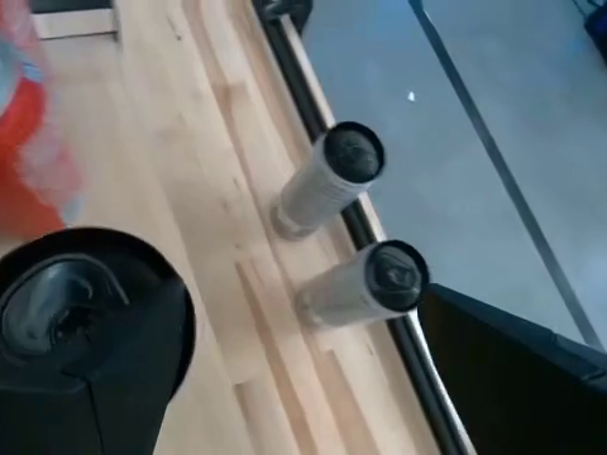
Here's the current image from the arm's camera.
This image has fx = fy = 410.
Camera distance of the spot at (x=388, y=103)?
=> Approximately 173.5 centimeters.
I'm trying to tell which is farther from the camera, the spot at (x=63, y=369) or the spot at (x=75, y=113).
=> The spot at (x=75, y=113).
Going by depth from the camera, is the spot at (x=488, y=28) the nearer one relative to the spot at (x=440, y=400)? (Y/N)
=> N.
How much extra distance from the camera does the spot at (x=415, y=200) have compared with the spot at (x=292, y=345)?
=> Approximately 119.7 centimeters.
The spot at (x=388, y=103) from the spot at (x=415, y=200), distance?
=> Approximately 43.7 centimeters.
